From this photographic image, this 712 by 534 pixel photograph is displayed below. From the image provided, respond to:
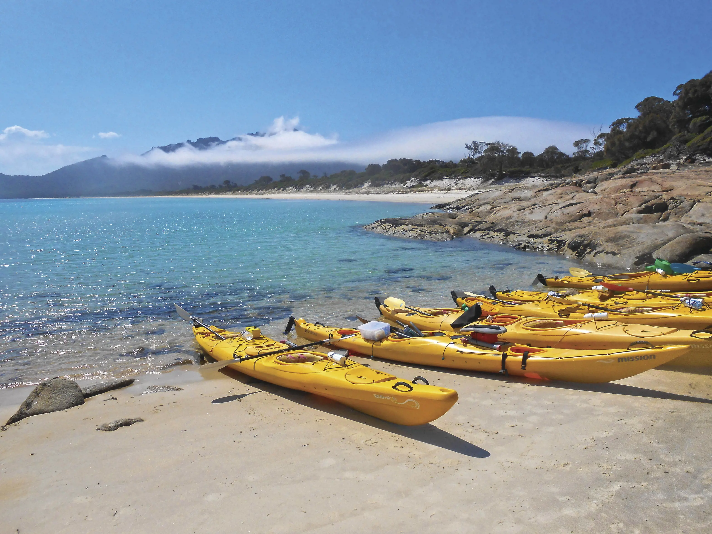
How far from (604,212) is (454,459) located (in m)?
18.6

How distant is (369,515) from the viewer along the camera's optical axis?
3.40 metres

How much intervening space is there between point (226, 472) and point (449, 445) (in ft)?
7.30

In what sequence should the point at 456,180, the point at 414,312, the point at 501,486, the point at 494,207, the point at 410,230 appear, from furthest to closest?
the point at 456,180 > the point at 494,207 > the point at 410,230 > the point at 414,312 > the point at 501,486

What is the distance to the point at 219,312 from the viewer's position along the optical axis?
10.7 meters

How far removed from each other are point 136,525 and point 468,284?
10.8 m

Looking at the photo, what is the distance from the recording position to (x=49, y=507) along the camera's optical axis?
12.1 feet

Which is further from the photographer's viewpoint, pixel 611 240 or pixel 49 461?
pixel 611 240

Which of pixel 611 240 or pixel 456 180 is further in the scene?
pixel 456 180

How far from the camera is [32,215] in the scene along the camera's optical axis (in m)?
66.1

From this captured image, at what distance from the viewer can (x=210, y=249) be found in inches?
868

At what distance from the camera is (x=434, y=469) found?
13.2 ft

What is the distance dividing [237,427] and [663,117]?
5143cm

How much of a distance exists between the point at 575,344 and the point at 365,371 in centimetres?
335

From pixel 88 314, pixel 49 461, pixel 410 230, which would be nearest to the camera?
pixel 49 461

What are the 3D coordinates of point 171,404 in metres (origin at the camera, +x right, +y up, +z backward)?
(-2.47, -1.84, -5.78)

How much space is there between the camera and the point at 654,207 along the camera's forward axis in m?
17.8

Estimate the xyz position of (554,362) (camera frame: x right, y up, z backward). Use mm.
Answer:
(2644, -1263, -5762)

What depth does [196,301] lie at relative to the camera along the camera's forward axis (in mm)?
11711

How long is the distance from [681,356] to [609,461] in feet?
9.70

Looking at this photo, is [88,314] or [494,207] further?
[494,207]

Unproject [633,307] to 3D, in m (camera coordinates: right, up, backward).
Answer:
(4.98, -0.73, -7.77)

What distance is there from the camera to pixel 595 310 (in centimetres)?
778
